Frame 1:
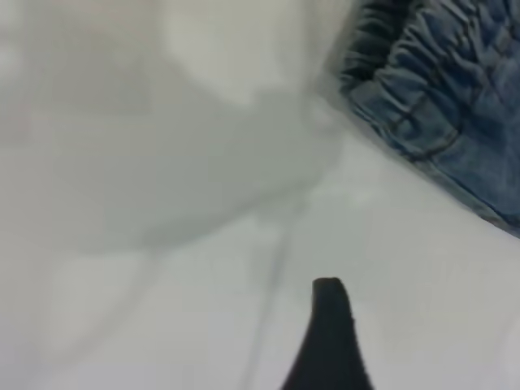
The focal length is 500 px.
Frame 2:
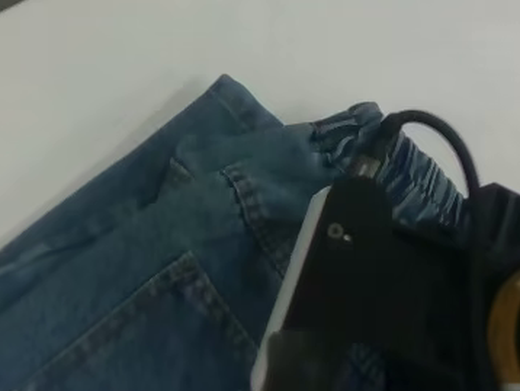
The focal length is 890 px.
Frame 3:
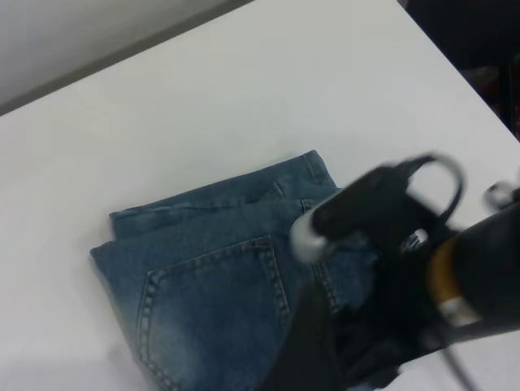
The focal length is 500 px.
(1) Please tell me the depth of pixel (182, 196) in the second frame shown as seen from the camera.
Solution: 44.2cm
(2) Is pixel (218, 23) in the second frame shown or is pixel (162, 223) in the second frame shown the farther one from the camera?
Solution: pixel (218, 23) in the second frame shown
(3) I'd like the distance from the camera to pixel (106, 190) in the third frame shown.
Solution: 41.4cm
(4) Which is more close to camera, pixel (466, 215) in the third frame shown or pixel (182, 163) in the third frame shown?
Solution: pixel (182, 163) in the third frame shown
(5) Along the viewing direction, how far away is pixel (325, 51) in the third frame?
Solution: 56.5cm
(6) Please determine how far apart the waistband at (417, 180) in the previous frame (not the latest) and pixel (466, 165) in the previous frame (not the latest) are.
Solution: 4.1cm
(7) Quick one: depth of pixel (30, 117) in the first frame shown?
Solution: 16.9cm
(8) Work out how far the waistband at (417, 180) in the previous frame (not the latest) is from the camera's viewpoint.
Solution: 48.7cm
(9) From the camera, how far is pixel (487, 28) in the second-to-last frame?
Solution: 57.7cm
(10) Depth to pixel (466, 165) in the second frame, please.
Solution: 51.2cm
